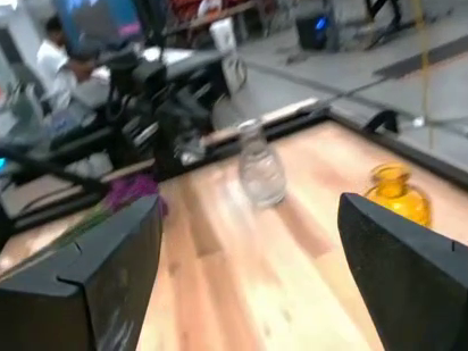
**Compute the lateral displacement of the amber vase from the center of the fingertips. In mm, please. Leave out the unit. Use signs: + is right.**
153

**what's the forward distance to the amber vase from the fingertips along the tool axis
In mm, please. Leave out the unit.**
215

